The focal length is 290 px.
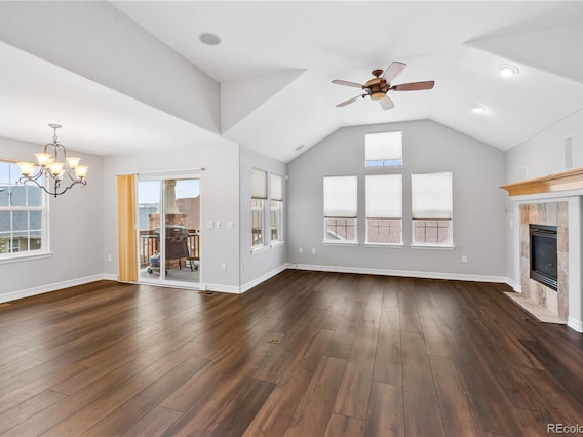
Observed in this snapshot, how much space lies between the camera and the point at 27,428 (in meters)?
1.86

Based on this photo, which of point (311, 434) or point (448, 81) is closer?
point (311, 434)

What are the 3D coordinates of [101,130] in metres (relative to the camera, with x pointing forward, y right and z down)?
(4.19, -2.81, -1.29)

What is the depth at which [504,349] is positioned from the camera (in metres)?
3.05

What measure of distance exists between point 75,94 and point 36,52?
0.74m

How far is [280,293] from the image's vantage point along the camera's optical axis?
5.08 m

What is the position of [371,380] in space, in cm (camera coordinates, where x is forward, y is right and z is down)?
(247, 67, 137)

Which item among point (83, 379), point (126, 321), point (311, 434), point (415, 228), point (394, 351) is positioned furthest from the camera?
point (415, 228)

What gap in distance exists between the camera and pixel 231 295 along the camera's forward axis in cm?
497

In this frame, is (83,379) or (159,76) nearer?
(83,379)

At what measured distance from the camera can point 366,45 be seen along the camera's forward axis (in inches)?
134

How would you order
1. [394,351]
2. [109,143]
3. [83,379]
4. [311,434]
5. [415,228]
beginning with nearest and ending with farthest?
1. [311,434]
2. [83,379]
3. [394,351]
4. [109,143]
5. [415,228]

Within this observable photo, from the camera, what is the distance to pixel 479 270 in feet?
19.7

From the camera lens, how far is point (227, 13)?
2813mm

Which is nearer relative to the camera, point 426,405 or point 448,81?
point 426,405

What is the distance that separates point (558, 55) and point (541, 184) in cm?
171

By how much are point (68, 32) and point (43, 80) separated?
527 millimetres

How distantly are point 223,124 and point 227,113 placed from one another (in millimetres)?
183

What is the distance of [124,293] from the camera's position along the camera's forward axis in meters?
5.07

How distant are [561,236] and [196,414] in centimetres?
469

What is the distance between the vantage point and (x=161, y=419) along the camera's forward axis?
1967 mm

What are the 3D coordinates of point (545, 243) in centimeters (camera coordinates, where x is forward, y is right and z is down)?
(441, 379, 38)

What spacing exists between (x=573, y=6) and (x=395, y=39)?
1.52 metres
